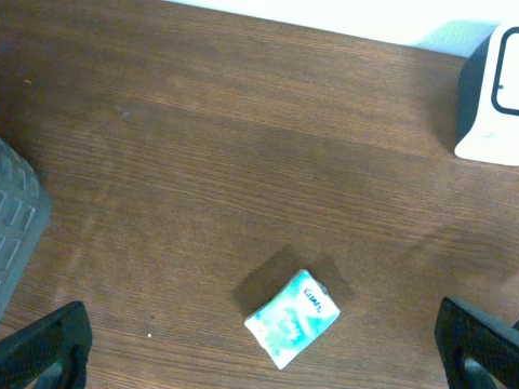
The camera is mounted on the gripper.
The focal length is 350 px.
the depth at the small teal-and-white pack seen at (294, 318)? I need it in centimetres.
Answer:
About 31.7 cm
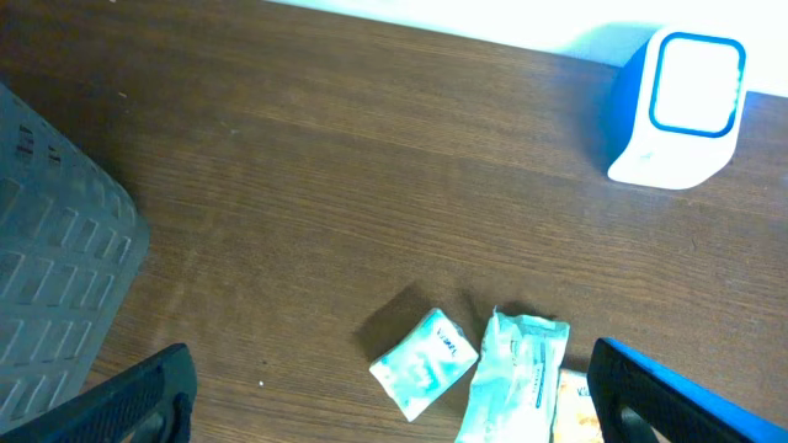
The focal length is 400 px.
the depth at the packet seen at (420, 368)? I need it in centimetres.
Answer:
About 31.6 cm
